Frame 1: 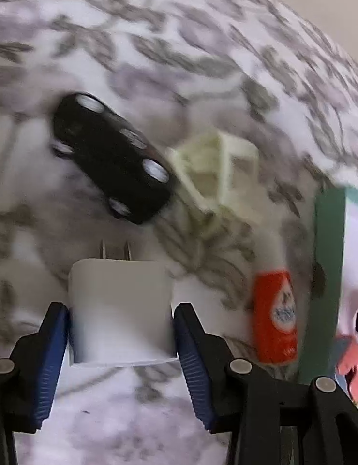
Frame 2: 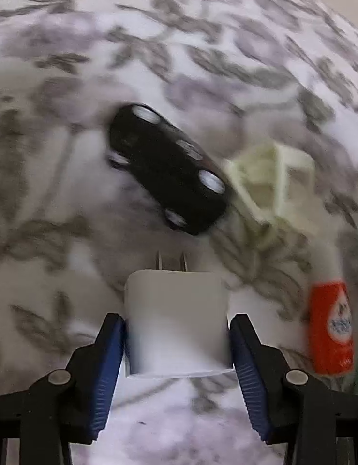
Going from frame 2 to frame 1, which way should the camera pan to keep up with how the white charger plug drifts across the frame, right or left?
left
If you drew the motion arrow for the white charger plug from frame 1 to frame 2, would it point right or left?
right
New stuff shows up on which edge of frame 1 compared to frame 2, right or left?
right
